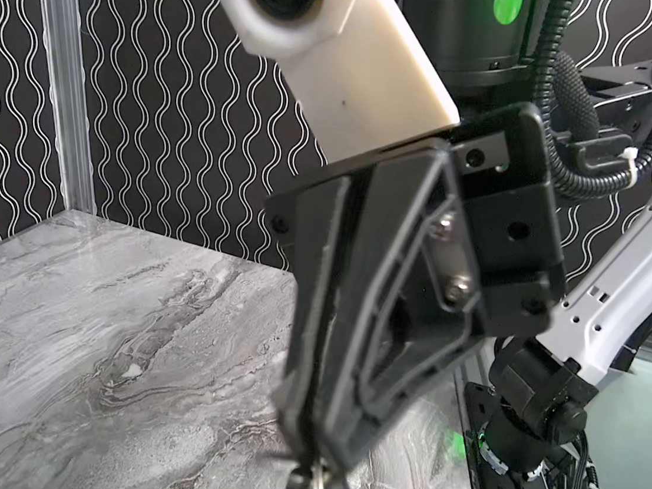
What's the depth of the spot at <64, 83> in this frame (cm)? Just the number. 68.8
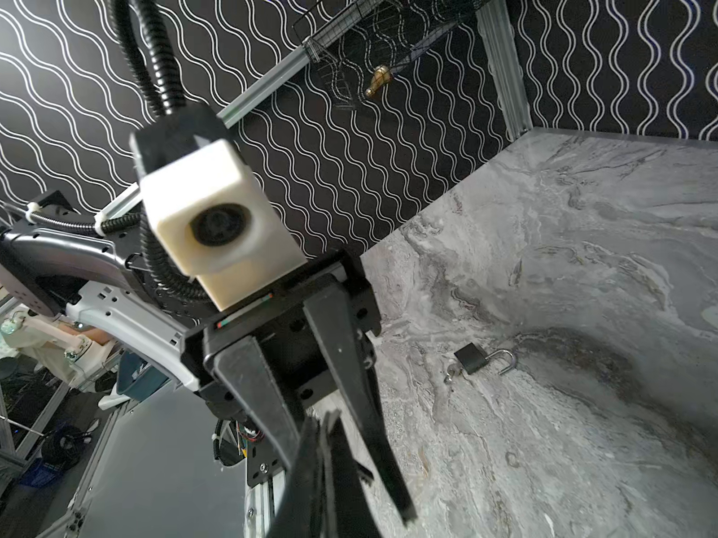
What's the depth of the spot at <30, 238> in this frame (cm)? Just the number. 26.2
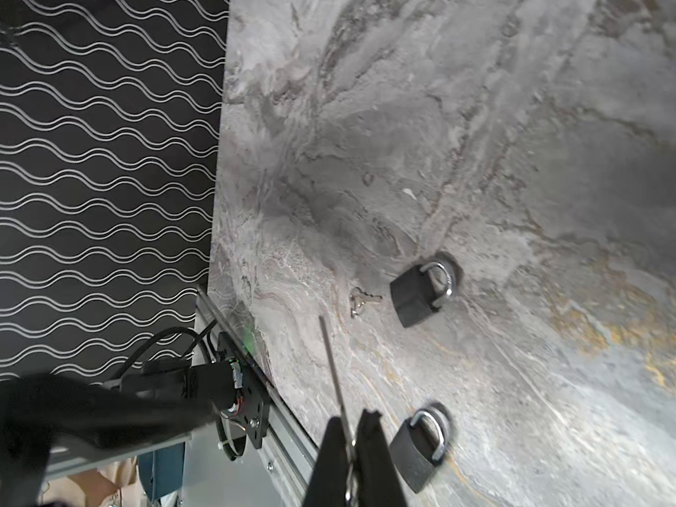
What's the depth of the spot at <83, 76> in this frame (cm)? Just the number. 57.6
